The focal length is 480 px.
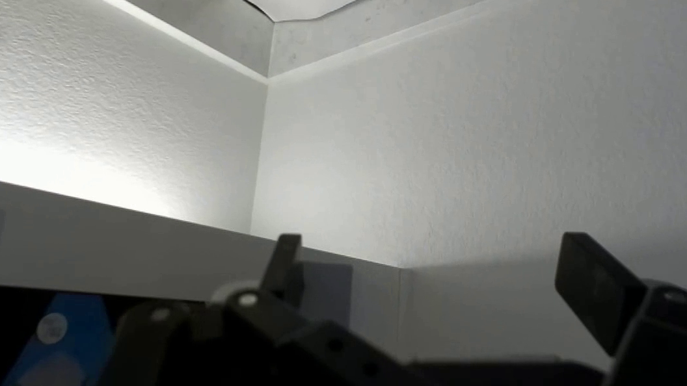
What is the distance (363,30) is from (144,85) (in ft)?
1.080

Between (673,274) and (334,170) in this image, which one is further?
(334,170)

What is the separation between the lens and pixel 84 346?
0.359 m

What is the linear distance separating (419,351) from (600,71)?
1.203ft

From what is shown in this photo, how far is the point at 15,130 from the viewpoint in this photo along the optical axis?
0.550 metres

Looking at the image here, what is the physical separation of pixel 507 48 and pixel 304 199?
35.5 cm

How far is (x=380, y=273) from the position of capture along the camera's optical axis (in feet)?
1.765

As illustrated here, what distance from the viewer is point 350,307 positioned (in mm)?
488

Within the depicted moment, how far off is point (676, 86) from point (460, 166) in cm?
22.5

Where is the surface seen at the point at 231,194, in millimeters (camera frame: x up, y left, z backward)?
(-3, 184, -779)

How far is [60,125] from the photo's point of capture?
1.923ft

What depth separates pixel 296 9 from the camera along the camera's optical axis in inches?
30.81

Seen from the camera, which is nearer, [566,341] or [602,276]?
[602,276]

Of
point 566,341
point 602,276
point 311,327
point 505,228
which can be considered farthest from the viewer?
point 505,228

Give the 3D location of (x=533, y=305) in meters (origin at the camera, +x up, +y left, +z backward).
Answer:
(-0.116, -0.195, -0.492)

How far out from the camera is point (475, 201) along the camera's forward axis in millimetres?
560

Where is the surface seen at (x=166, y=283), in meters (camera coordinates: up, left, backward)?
(-0.065, 0.127, -0.340)

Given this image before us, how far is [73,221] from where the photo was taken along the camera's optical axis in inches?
11.67

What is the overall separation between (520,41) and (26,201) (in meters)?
0.528

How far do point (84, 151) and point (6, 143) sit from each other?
0.276 feet

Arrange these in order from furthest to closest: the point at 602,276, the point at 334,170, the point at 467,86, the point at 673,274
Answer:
1. the point at 334,170
2. the point at 467,86
3. the point at 673,274
4. the point at 602,276

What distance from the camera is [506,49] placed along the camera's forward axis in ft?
1.911

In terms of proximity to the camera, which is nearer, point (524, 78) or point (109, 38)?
point (524, 78)
